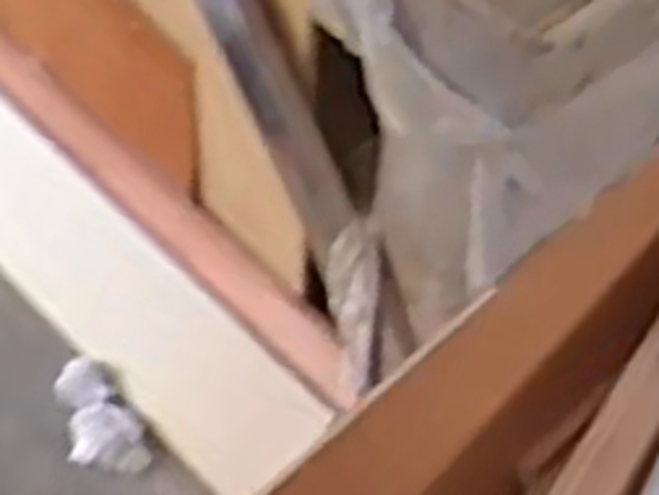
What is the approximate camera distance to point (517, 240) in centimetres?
116.9

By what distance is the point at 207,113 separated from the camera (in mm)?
1519

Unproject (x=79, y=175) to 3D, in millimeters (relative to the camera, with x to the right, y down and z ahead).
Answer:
(-267, -76, 1651)

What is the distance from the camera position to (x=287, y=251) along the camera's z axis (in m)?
1.509

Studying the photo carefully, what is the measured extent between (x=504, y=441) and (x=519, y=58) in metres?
0.427

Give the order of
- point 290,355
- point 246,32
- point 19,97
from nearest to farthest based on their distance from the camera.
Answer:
point 246,32, point 290,355, point 19,97

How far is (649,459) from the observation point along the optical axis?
3.889ft

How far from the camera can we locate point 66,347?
5.453 feet

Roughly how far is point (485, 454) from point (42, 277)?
0.618 meters

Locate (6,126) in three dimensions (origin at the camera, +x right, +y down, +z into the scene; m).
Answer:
(-0.359, -0.134, 1.711)

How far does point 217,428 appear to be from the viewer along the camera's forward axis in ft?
5.158

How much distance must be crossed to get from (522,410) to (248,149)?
39.0 centimetres

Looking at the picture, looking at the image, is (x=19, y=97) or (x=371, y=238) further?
(x=19, y=97)

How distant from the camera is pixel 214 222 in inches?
62.30

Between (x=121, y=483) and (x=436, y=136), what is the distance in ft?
2.146

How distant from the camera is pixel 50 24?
1610mm

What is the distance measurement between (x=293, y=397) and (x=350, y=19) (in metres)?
0.538

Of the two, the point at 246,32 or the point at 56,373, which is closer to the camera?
the point at 246,32

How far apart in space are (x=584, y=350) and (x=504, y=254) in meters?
0.164

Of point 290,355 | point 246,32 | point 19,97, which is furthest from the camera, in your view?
point 19,97

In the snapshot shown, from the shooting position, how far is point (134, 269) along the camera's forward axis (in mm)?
1628

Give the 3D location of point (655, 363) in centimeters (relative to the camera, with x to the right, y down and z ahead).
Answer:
(25.2, 8.9, 122.0)
